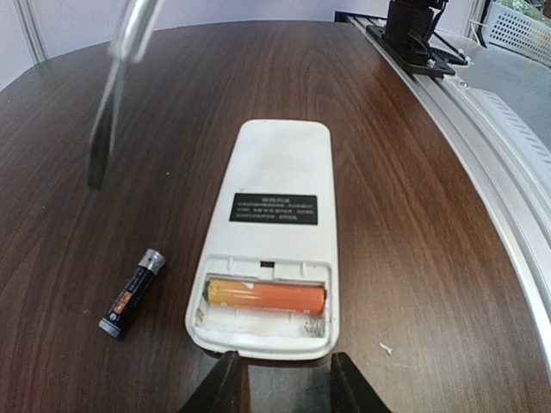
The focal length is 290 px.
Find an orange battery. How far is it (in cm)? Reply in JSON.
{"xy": [294, 298], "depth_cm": 10.0}
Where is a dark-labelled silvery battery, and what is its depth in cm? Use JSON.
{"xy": [114, 323], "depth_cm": 9.7}
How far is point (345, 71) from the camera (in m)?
0.27
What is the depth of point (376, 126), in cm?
20.0
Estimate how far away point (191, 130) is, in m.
0.20
